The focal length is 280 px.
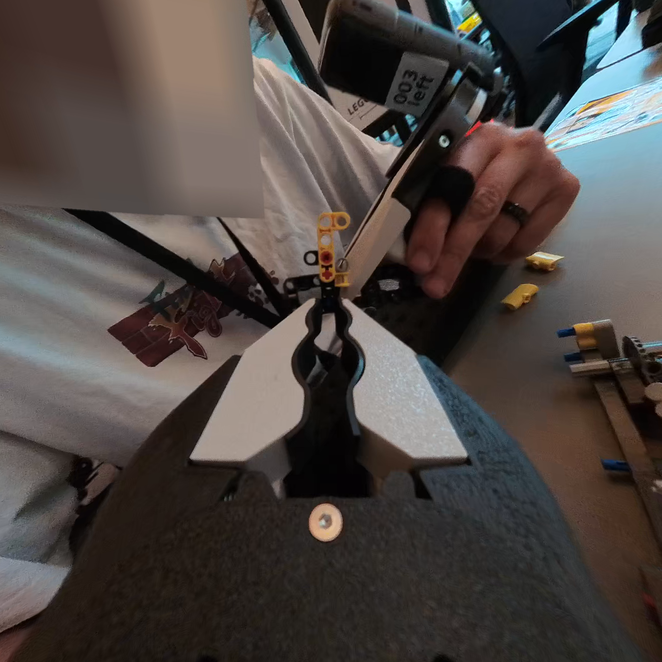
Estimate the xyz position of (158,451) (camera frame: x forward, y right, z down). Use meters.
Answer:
(0.066, -0.041, 0.028)

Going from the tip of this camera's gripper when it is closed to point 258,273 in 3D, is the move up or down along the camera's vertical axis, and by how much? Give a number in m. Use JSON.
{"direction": "up", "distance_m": 0.043}

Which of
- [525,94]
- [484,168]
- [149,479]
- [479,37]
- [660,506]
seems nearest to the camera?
[149,479]

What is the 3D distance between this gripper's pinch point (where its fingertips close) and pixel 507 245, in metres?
0.13

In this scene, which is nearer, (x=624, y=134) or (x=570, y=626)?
(x=570, y=626)

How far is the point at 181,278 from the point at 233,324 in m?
0.06

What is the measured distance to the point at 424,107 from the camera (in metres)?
0.20

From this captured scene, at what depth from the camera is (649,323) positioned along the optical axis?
16.3 centimetres

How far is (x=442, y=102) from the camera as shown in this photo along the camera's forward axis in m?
0.15

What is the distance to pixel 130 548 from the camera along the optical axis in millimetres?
50

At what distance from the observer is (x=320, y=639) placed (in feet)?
0.12

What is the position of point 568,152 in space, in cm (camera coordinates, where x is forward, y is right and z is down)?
(33.6, 28.7, -21.6)

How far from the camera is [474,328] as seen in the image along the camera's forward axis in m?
0.24

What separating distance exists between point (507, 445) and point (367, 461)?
3.4 centimetres

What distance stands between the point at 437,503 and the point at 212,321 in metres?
0.26

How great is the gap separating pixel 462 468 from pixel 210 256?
10.57 inches

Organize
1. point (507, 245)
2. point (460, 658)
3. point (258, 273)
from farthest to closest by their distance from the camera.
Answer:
point (258, 273) → point (507, 245) → point (460, 658)

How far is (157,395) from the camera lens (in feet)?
0.78

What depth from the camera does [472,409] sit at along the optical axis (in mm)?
76

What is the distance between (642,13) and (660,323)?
75.2 cm

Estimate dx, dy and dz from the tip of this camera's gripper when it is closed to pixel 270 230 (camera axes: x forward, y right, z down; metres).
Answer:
(0.146, -0.064, -0.093)

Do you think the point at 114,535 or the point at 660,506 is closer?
the point at 114,535

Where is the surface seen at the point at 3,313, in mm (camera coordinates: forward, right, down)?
(192, -226, -12)

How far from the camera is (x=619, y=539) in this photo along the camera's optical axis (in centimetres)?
11.6

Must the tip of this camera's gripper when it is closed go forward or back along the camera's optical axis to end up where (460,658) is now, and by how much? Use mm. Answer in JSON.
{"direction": "back", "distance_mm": 116}

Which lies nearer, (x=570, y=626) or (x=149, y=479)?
(x=570, y=626)
